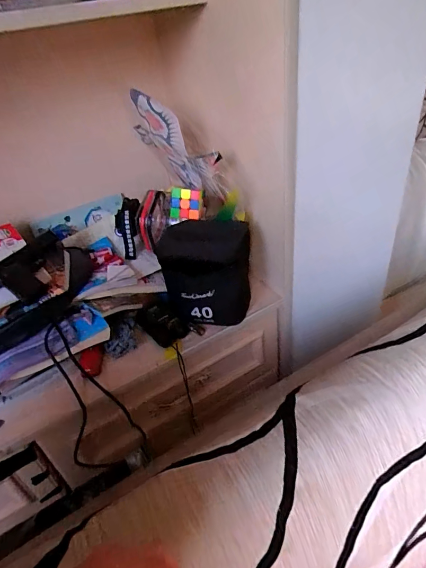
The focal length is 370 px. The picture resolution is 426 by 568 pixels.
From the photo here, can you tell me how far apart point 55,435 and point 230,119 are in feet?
2.46

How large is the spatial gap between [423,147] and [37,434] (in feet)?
3.91

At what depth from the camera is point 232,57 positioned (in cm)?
73.0

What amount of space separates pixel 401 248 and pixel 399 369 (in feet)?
2.42

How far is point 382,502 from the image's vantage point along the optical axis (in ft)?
1.55

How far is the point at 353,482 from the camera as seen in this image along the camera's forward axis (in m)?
0.45

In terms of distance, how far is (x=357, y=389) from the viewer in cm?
47.6

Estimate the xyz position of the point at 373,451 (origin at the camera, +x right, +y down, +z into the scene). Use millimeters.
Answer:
(197, 206, 463)

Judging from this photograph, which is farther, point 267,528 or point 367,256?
point 367,256

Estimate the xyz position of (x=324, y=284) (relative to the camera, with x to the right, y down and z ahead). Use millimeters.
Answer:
(258, 0, 851)

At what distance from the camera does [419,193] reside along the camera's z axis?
42.52 inches

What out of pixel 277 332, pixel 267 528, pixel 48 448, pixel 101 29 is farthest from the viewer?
pixel 277 332

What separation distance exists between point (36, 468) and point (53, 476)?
0.135 ft

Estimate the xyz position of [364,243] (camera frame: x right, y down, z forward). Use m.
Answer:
(0.337, -0.091, 0.816)

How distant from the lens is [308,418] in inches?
18.28

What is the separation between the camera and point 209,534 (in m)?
0.40

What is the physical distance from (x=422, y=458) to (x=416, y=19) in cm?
64.7

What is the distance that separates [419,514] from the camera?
51.9 cm

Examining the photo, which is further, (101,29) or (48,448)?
(48,448)

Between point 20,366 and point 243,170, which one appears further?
point 243,170

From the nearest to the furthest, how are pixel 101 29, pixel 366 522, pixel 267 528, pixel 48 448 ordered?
pixel 267 528 < pixel 366 522 < pixel 101 29 < pixel 48 448

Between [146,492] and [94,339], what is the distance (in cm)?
26.3

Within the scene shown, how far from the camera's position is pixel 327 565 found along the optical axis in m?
0.45
